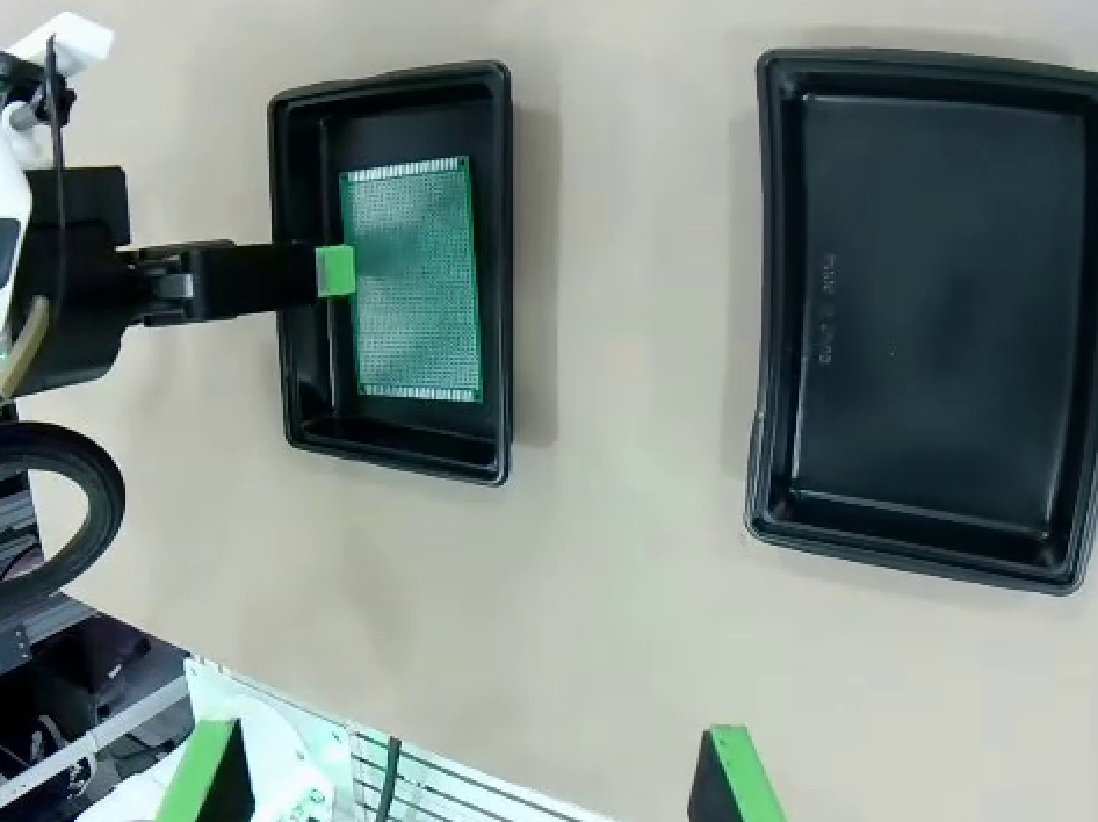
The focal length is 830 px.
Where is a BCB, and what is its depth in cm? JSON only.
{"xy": [414, 282], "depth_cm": 40.6}
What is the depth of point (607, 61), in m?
0.316
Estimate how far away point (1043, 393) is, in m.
0.261
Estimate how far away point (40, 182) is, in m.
0.258
